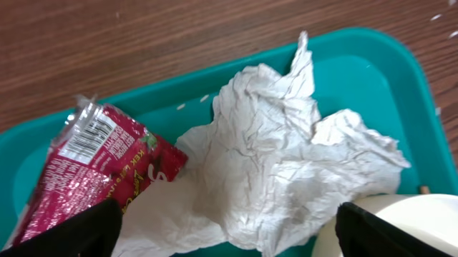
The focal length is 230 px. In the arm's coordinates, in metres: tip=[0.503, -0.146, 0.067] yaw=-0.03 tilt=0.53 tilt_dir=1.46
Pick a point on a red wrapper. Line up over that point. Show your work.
Red wrapper: at (109, 157)
Spot straight below the gripper: (225, 192)
Offset right in the picture ≈ -0.072 m
Offset up in the picture ≈ 0.019 m
Picture right, in the arm's axes = (cos(yaw), sin(yaw)) = (cos(-0.03), sin(-0.03)) = (1.000, -0.030)
Picture up, in the arm's axes = (-sin(yaw), cos(yaw)) = (0.030, 1.000)
Move = offset right × picture right + offset up × picture up = -0.072 × (1.000, -0.030) + 0.019 × (0.030, 1.000) = (-0.071, 0.021) m
Goal = tip + move = (0.503, -0.146) + (-0.071, 0.021) = (0.432, -0.125) m
Length of the move = √((-0.071)² + 0.021²) = 0.074 m
Lined up before the move (within 0.02 m)? 0.074 ≥ 0.02, so no
